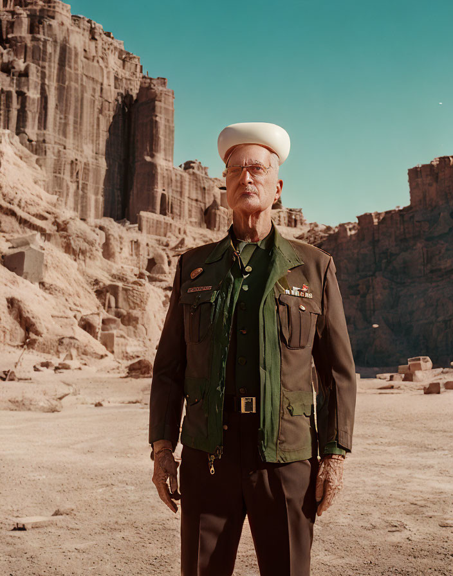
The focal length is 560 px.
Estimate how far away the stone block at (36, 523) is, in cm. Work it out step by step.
Edge pixels: (13, 526), (55, 518)
Actual size: about 36.8 cm
Size in the image = sqrt((55 - 13)^2 + (526 - 518)^2) = 43 px
Depth = focal length * actual size / size in the image = 560 * 36.8 / 43 = 479.3 cm
